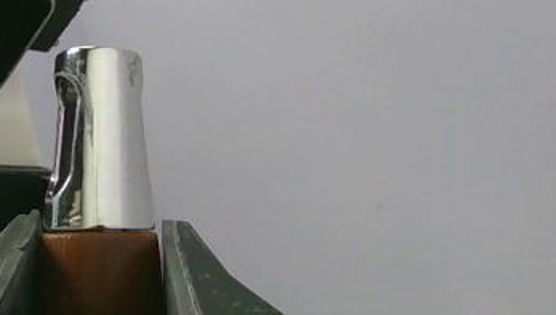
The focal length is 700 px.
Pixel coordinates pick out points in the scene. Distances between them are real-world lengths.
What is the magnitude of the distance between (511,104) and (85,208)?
0.53 meters

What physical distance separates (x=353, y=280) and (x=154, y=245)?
0.65 metres

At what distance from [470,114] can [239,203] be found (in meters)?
0.28

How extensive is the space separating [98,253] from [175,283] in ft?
0.07

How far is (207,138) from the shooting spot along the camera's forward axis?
80.0 cm

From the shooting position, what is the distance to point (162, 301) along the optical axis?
123mm

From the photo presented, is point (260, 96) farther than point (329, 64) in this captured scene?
Yes

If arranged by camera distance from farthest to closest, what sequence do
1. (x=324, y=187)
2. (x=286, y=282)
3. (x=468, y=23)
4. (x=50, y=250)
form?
(x=286, y=282) → (x=324, y=187) → (x=468, y=23) → (x=50, y=250)

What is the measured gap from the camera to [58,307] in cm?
11.7

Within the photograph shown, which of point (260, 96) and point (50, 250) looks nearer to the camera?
point (50, 250)

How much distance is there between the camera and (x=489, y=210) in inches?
25.69

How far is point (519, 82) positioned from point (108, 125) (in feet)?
1.71

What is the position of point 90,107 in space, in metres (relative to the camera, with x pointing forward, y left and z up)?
(0.133, 0.037, 0.010)

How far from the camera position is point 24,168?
0.558ft

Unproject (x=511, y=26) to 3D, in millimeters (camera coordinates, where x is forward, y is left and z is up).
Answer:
(587, -178, 103)

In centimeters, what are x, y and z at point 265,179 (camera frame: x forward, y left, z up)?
(77.7, 1.7, -2.4)

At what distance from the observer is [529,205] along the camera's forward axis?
24.92 inches

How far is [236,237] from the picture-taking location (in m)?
0.83

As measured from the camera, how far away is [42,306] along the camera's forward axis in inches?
4.64

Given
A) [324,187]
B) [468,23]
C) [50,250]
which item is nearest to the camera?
[50,250]

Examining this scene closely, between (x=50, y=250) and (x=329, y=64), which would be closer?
(x=50, y=250)

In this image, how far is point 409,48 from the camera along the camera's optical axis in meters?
0.64

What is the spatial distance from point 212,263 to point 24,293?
31 millimetres
